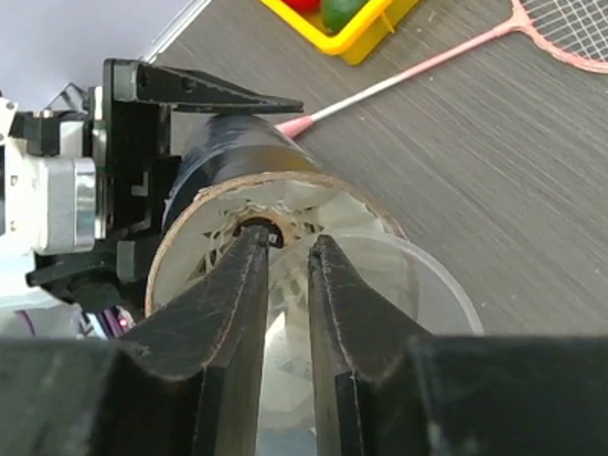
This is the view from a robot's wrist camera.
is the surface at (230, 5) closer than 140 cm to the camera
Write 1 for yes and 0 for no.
1
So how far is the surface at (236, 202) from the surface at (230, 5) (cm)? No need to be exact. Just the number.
59
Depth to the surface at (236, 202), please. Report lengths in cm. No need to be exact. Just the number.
14
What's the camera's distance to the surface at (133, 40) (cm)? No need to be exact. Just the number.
76
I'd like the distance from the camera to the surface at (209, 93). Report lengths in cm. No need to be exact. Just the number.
33
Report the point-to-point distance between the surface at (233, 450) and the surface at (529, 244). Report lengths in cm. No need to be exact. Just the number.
43
